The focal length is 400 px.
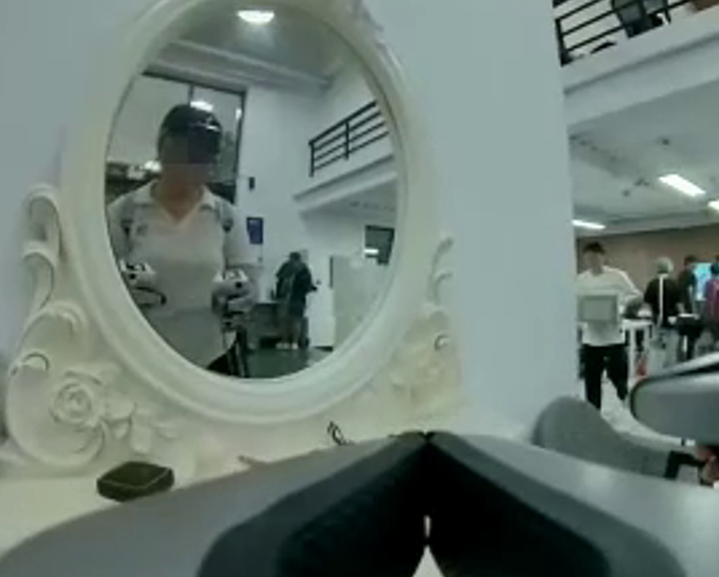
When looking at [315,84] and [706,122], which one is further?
[706,122]

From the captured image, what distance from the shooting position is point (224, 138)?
0.528m

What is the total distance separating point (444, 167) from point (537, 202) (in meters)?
0.318

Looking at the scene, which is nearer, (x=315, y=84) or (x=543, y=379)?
(x=315, y=84)

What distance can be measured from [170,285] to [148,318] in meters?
0.047

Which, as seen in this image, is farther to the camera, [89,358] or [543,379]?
[543,379]

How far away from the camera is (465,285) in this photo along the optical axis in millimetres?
718

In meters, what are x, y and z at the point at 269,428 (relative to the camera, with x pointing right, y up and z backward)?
(-0.120, -0.186, -0.536)

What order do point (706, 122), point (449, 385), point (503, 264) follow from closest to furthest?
point (449, 385)
point (503, 264)
point (706, 122)

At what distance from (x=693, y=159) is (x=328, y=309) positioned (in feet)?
13.830

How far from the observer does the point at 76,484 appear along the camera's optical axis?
1.329ft

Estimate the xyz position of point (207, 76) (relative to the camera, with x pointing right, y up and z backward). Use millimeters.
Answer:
(-217, 286, -505)

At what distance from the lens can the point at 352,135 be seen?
2.069 feet

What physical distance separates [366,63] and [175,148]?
13.26 inches

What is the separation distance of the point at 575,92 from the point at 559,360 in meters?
2.433

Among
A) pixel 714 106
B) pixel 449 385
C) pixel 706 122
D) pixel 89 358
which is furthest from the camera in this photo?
pixel 706 122

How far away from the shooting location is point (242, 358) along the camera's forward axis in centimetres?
54.7

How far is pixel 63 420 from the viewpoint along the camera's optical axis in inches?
15.92

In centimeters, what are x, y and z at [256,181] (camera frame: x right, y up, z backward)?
(-14.8, 14.9, -55.7)

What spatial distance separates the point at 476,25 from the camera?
0.755 metres

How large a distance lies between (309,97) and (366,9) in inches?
7.05

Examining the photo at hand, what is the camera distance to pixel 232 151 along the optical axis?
536 mm

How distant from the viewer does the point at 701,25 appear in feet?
5.146
